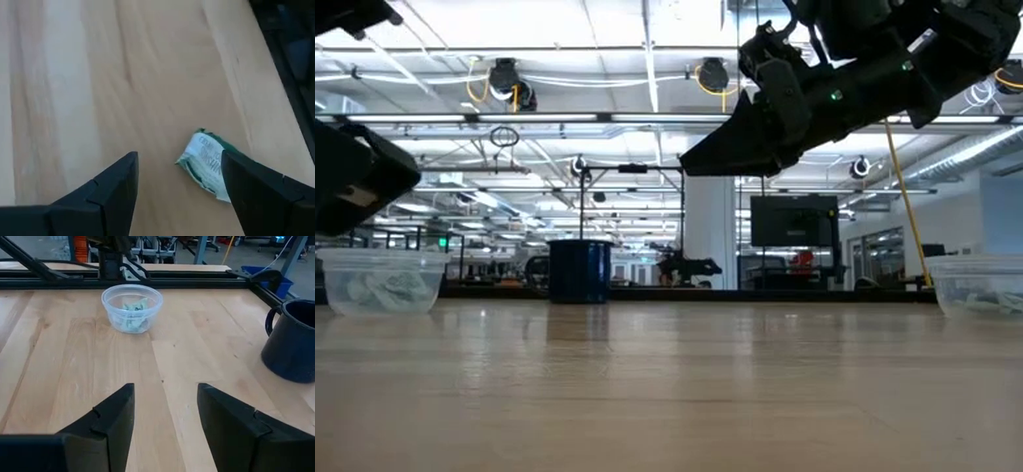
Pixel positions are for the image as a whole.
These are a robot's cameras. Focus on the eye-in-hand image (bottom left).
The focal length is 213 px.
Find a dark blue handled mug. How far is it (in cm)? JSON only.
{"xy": [304, 337], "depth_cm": 26.8}
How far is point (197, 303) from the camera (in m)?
0.47
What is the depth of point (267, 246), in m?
3.74
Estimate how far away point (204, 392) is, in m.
0.09
